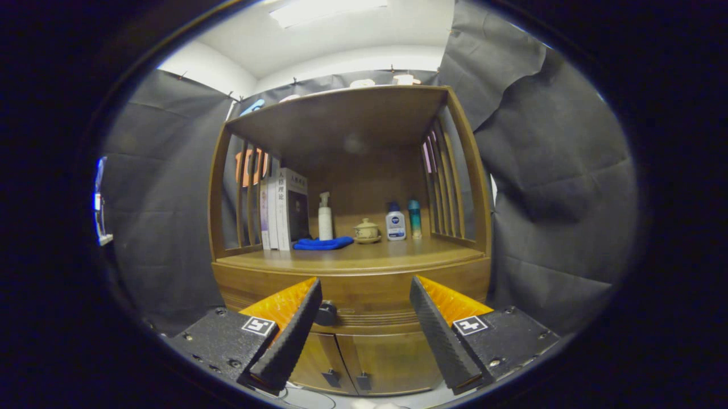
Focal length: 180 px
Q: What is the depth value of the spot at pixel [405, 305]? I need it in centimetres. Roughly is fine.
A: 24 cm.
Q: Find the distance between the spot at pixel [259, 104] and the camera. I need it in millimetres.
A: 1044 mm.
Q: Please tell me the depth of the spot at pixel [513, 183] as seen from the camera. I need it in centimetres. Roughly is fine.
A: 62 cm.
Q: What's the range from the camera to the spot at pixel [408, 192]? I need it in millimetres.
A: 606 mm.
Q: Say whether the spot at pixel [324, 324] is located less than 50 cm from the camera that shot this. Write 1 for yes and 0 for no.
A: 1
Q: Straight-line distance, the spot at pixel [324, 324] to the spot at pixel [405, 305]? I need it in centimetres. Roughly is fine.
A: 13 cm.
